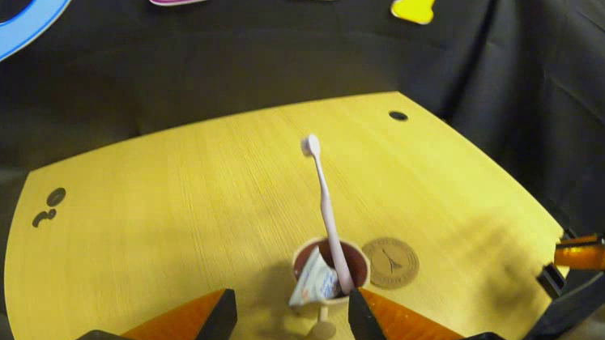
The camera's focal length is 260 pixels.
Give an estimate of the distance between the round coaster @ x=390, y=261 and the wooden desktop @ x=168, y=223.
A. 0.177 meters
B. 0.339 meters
B.
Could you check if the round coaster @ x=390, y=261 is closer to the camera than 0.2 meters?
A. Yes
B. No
B.
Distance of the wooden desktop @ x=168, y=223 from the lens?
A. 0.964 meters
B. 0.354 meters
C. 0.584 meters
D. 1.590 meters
B.
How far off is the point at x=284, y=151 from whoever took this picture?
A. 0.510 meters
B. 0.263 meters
A.
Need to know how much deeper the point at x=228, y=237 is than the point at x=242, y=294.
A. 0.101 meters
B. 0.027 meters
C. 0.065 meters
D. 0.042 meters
C.
